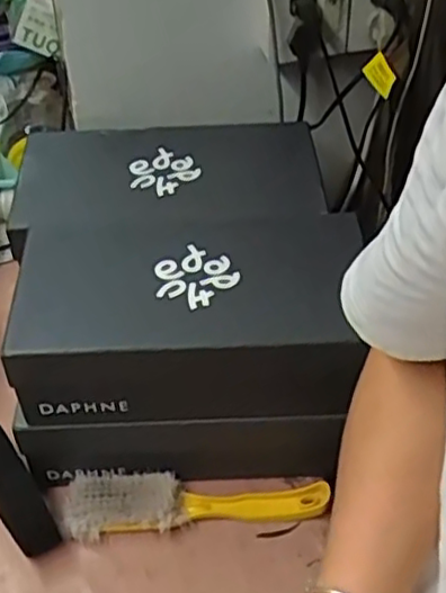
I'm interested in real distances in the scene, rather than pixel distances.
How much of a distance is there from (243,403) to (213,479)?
113 millimetres

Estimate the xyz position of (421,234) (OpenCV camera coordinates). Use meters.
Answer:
(0.088, -0.027, 0.333)

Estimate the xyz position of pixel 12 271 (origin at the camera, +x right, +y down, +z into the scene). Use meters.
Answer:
(-0.262, -0.031, 0.916)

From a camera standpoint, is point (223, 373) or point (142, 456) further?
point (142, 456)

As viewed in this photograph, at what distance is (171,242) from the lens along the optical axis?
648mm

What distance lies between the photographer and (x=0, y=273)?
2.950ft

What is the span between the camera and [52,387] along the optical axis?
58.4 cm

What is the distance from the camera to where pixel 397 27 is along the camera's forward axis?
76.0cm

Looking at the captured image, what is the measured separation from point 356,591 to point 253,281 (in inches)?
10.79

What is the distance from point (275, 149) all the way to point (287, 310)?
0.24 metres

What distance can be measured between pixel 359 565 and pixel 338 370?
196mm

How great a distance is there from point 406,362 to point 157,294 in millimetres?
244

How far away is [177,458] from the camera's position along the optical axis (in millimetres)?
664

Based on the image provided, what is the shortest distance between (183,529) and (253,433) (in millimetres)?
106

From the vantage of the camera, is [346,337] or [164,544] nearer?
[346,337]

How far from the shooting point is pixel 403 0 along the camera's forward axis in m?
0.76

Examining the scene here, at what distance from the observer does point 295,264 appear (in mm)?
627

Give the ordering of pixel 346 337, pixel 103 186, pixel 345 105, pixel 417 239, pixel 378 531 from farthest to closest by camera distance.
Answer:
pixel 345 105, pixel 103 186, pixel 346 337, pixel 378 531, pixel 417 239

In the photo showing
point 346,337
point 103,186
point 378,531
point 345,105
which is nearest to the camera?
point 378,531

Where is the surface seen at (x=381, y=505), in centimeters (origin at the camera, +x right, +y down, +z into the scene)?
(8.8, 11.6, 41.3)

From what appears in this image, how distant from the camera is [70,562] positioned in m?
0.64

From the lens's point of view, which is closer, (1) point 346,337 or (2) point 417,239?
(2) point 417,239

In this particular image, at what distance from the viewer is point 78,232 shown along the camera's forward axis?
67.3 cm
